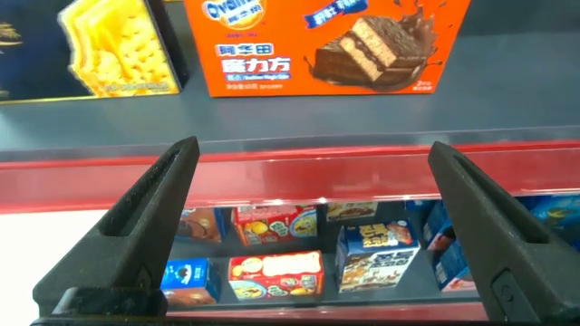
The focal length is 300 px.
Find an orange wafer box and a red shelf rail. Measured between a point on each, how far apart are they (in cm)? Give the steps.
Orange wafer box: at (283, 46), depth ≈ 20.5 cm
Red shelf rail: at (359, 173), depth ≈ 20.2 cm
Gap in the image plane ≈ 10.1 cm
Depth gap = 20.5 − 20.2 = 0.3 cm
Straight-line distance = √(gap in the image plane² + depth gap²) = √(10.1² + 0.3²) = 10.1 cm
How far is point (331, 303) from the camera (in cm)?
49.8
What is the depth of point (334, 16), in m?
0.191
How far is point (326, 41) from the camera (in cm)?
20.3
